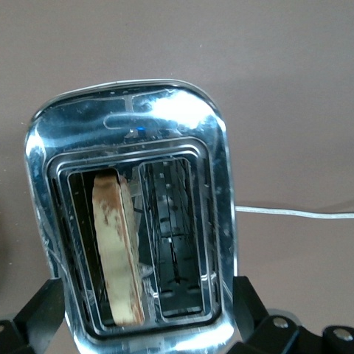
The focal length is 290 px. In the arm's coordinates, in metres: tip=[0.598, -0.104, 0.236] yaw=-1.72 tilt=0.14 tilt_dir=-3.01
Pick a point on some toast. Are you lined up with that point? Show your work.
Toast: pixel (118, 250)
Going straight down, the gripper lands at: (150, 235)
Gap right in the image ≈ -0.021 m
Gap up in the image ≈ 0.003 m
Image right, in the arm's axes = (cos(yaw), sin(yaw)) = (cos(-1.72), sin(-1.72)) = (-0.149, -0.989)
Image up, in the arm's axes = (-sin(yaw), cos(yaw)) = (0.989, -0.149)
Move = gap right × image right + gap up × image up = -0.021 × (-0.149, -0.989) + 0.003 × (0.989, -0.149) = (0.006, 0.020) m
Goal = tip + move = (0.598, -0.104) + (0.006, 0.020) = (0.604, -0.084) m
Length of the move = √(0.006² + 0.020²) = 0.021 m
Lined up (within 0.02 m)? 0.021 ≥ 0.02, so no
